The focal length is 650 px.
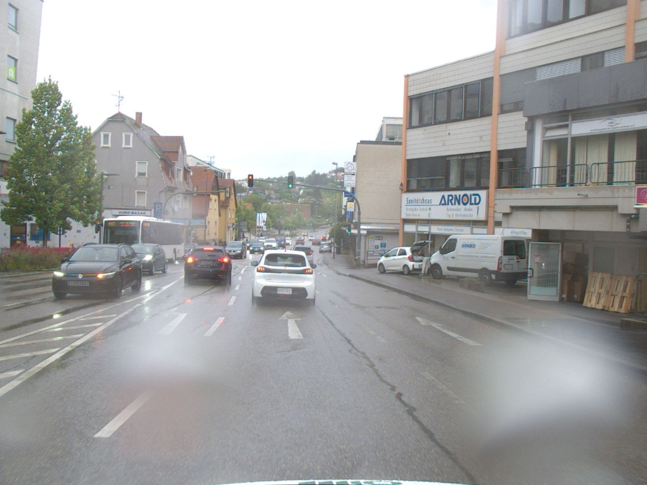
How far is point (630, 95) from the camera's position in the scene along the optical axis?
2150 centimetres

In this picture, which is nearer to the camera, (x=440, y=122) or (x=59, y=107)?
(x=440, y=122)

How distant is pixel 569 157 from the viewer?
86.0 ft

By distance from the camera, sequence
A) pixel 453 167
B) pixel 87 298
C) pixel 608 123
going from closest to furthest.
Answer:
pixel 87 298, pixel 608 123, pixel 453 167

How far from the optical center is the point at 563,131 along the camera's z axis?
2416 cm

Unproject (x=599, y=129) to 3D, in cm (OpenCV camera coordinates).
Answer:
(958, -376, 2279)

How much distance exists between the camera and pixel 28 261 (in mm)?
32188

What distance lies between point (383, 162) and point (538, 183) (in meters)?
36.2

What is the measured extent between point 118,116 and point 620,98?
2162 inches

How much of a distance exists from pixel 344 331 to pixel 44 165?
1505 inches

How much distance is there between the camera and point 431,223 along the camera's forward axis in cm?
3839

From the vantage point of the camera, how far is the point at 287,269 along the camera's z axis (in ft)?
53.8

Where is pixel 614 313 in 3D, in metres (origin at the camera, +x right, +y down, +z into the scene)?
(9.76, 2.28, 22.06)

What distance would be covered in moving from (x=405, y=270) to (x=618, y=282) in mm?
14876

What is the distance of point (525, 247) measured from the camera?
30.8m

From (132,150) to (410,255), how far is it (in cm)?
4021

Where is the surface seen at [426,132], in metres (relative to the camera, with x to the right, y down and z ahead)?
(6.14, -6.20, 38.79)

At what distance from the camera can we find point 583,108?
23223mm

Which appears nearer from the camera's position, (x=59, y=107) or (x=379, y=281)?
(x=379, y=281)

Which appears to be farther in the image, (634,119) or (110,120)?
(110,120)

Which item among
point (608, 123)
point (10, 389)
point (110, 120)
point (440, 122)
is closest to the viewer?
point (10, 389)

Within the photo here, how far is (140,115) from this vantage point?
70.2 m

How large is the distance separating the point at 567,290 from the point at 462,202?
470 inches
